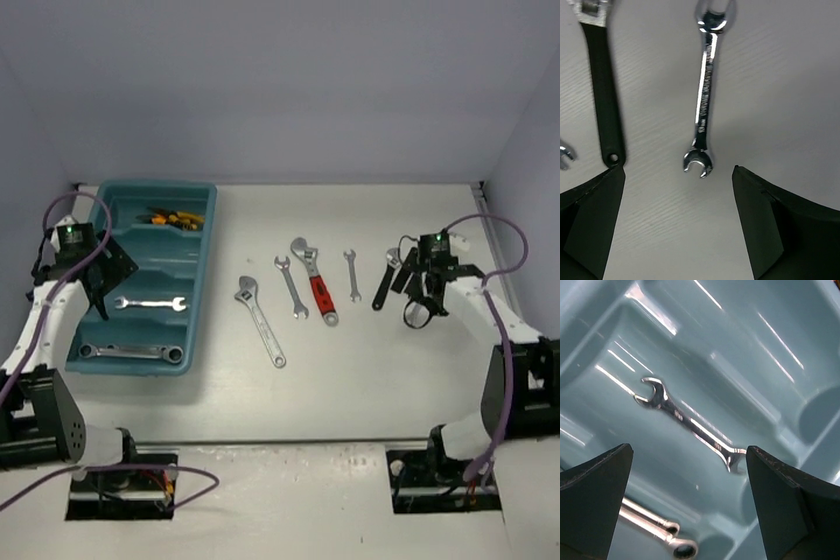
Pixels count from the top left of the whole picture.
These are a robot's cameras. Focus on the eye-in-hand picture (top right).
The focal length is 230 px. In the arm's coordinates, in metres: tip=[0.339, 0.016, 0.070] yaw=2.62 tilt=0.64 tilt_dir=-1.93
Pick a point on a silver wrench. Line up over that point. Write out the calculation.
Silver wrench: at (704, 93)
Spot straight below the gripper: (686, 146)
Gap right in the image ≈ 0.016 m
Gap up in the image ≈ 0.047 m
Image right, in the arm's axes = (cos(yaw), sin(yaw)) = (cos(2.62), sin(2.62)) = (-0.867, 0.498)
Image up, in the arm's axes = (-sin(yaw), cos(yaw)) = (-0.498, -0.867)
Move = gap right × image right + gap up × image up = 0.016 × (-0.867, 0.498) + 0.047 × (-0.498, -0.867) = (-0.037, -0.033) m
Goal = tip + move = (0.339, 0.016) + (-0.037, -0.033) = (0.302, -0.017) m
Length of the move = √((-0.037)² + (-0.033)²) = 0.050 m
Already lined up (within 0.02 m)? 0.050 ≥ 0.02, so no
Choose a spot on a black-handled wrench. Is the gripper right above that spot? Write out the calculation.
Black-handled wrench: at (604, 87)
Spot straight below the gripper: (686, 146)
Gap right in the image ≈ -0.072 m
Gap up in the image ≈ 0.052 m
Image right, in the arm's axes = (cos(yaw), sin(yaw)) = (cos(2.62), sin(2.62)) = (-0.867, 0.498)
Image up, in the arm's axes = (-sin(yaw), cos(yaw)) = (-0.498, -0.867)
Move = gap right × image right + gap up × image up = -0.072 × (-0.867, 0.498) + 0.052 × (-0.498, -0.867) = (0.037, -0.081) m
Goal = tip + move = (0.339, 0.016) + (0.037, -0.081) = (0.376, -0.065) m
Length of the move = √(0.037² + (-0.081)²) = 0.089 m
Lined up (within 0.02 m)? 0.089 ≥ 0.02, so no
